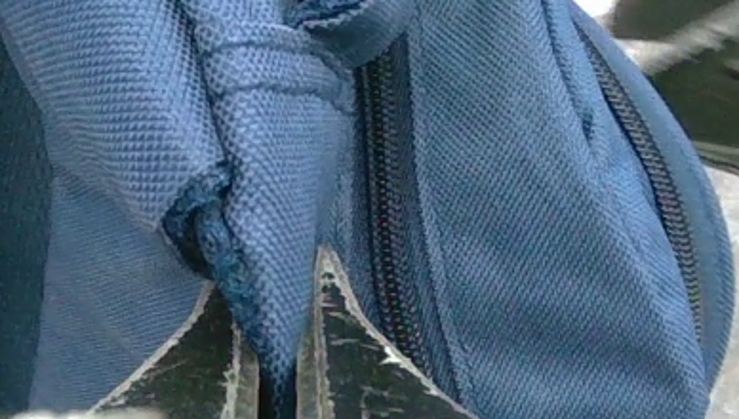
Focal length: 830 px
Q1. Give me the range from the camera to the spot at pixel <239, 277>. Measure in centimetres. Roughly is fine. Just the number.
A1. 10

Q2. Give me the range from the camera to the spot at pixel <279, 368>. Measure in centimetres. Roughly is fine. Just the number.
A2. 9

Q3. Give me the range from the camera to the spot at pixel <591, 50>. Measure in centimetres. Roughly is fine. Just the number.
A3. 15

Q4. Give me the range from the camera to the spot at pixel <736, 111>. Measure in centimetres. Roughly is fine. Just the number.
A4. 20

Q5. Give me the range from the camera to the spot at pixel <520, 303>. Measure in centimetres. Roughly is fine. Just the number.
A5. 14

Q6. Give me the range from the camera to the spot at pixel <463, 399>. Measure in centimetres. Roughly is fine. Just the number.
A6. 14

